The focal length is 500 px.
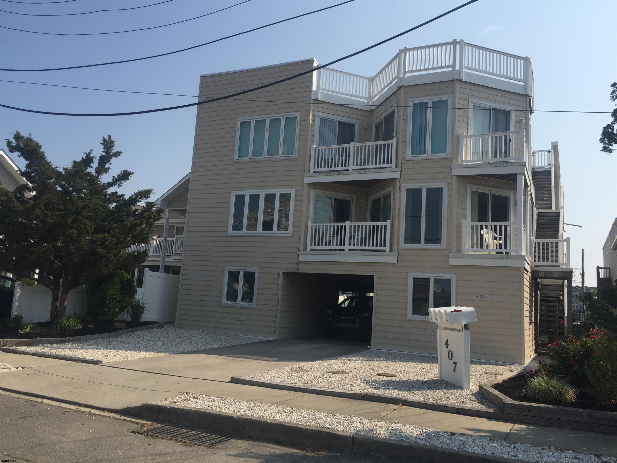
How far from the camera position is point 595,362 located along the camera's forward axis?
23.2 ft

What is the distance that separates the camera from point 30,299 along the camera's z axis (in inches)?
592

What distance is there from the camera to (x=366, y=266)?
49.3 feet

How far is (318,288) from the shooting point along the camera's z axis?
18.2 metres

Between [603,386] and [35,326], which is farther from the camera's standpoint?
[35,326]

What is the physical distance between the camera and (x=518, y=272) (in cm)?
1318

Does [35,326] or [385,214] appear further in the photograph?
[385,214]

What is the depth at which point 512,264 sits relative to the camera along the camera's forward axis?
13203mm

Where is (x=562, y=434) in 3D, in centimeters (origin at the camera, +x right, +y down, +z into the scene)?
(320, 256, 625)

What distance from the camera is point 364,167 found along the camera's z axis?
15.6 m

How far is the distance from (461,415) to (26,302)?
13273mm

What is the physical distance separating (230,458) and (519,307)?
32.9 feet

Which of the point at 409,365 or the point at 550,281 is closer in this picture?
the point at 409,365

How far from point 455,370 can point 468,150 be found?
7.72 m

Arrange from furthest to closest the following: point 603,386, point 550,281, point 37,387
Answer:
point 550,281
point 37,387
point 603,386

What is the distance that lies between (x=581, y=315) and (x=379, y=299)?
50.7m

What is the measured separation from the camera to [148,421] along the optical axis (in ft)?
22.8

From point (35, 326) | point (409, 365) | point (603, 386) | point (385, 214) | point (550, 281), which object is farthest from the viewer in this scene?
point (550, 281)

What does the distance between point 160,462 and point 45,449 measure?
4.48ft

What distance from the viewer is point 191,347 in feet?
44.9

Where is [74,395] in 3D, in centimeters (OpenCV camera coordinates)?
(-379, 266, 803)

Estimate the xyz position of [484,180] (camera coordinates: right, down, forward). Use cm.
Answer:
(525, -151, 1480)

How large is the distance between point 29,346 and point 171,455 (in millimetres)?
8780
